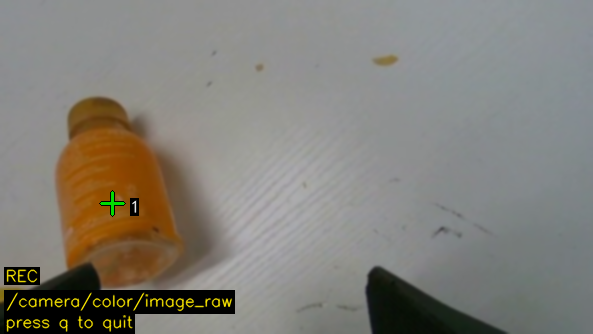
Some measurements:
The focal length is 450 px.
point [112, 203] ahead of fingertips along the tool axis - 7.6 centimeters
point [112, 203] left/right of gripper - Left
